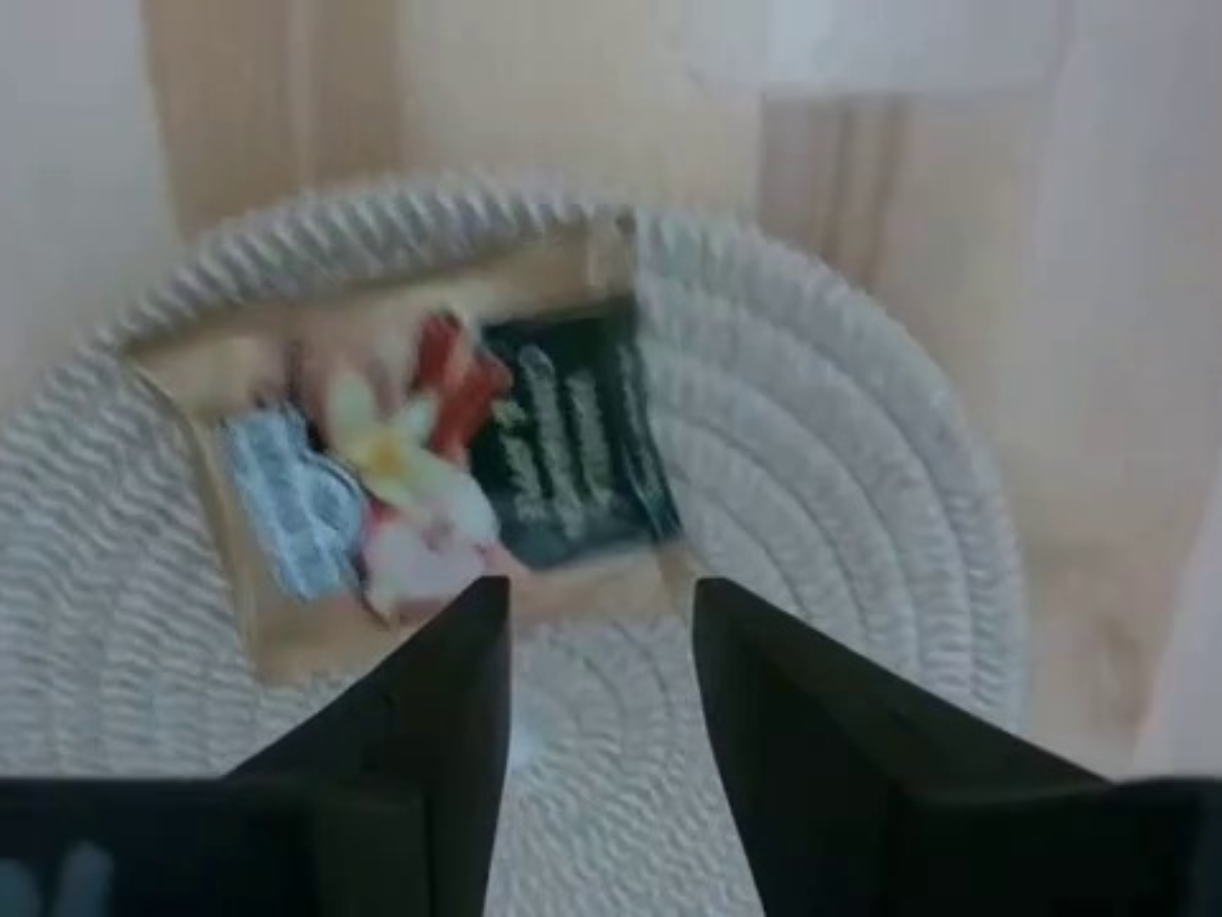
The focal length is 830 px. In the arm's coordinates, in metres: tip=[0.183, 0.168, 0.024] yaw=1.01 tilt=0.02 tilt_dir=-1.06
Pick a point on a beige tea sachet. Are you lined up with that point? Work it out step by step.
Beige tea sachet: pixel (434, 459)
Where the gripper would land: (593, 521)
Error right in the picture ≈ -0.025 m
Error up in the picture ≈ 0.011 m
Picture right, in the arm's axes = (cos(yaw), sin(yaw)) = (cos(1.01), sin(1.01)) = (0.532, 0.847)
Picture up, in the arm's axes = (-sin(yaw), cos(yaw)) = (-0.847, 0.532)
Move = error right · picture right + error up · picture up = -0.025 · (0.532, 0.847) + 0.011 · (-0.847, 0.532) = (-0.023, -0.015) m
New position = tip + move = (0.183, 0.168) + (-0.023, -0.015) = (0.160, 0.153) m
Length of the move = √((-0.023)² + (-0.015)²) = 0.027 m
Lined up (within 0.02 m)? 0.027 ≥ 0.02, so no
